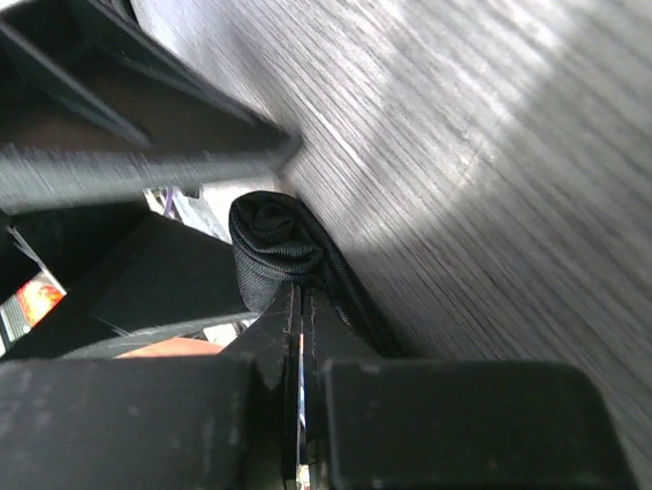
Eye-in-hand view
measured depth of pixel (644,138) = 40 mm
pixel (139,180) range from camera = 104 mm
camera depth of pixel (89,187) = 103 mm
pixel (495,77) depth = 51 mm
